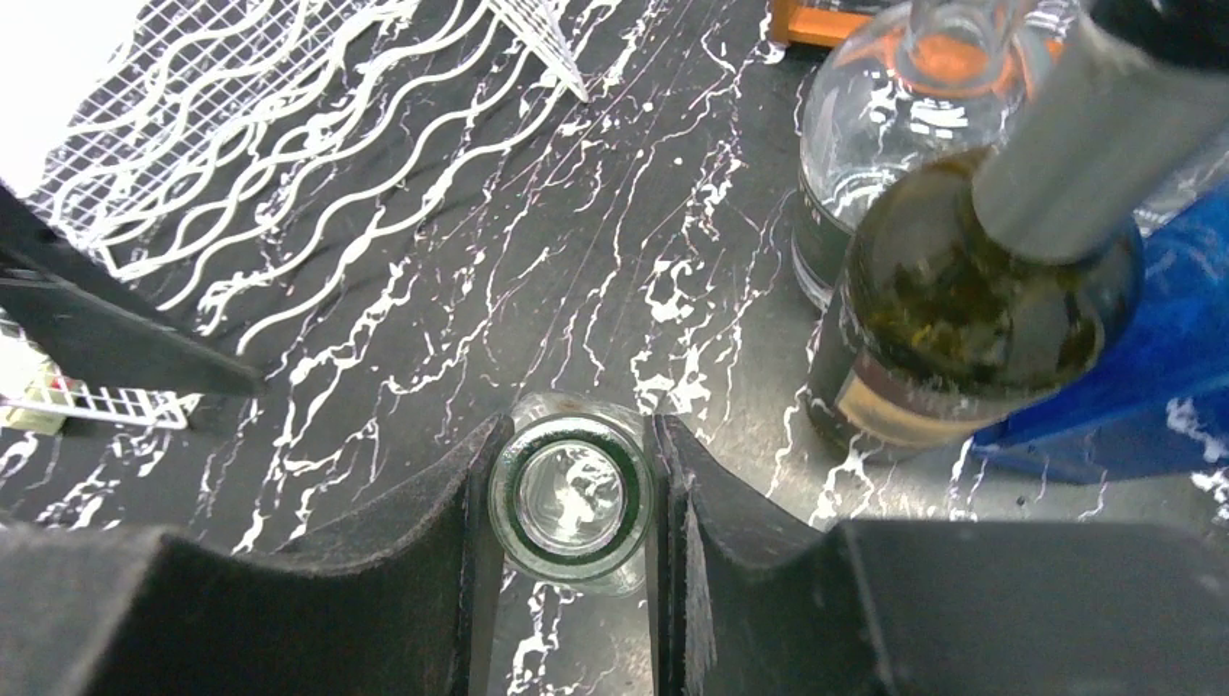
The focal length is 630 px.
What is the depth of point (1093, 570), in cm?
3.3
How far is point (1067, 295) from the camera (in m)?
0.15
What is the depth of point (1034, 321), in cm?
15.1
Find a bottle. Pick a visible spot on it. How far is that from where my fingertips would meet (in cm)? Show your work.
Where the fingertips would meet: at (582, 429), depth ≈ 14.9 cm
Bottle: at (992, 276), depth ≈ 14.9 cm
Ahead = object depth - fingertip depth = 14.9 - 14.9 = 0.0 cm
Right of the fingertips ≈ 9.8 cm
Down from the fingertips ≈ -3.6 cm
Total distance = sqrt(ahead^2 + right^2 + down^2) = sqrt(0.0^2 + 9.8^2 + (-3.6)^2) = 10.4 cm
